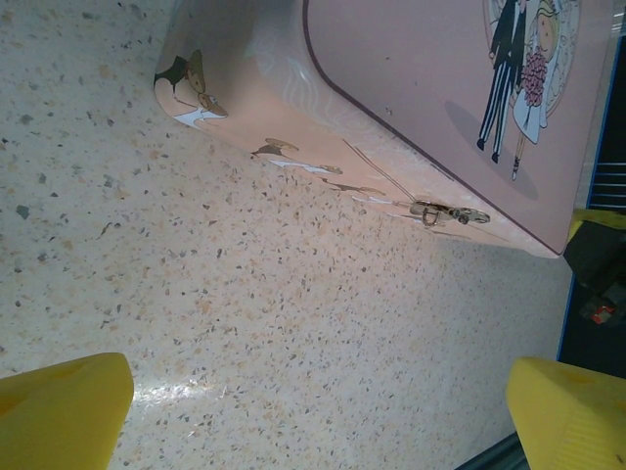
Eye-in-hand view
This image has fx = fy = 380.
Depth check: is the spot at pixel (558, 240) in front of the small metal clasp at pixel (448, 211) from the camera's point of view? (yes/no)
No

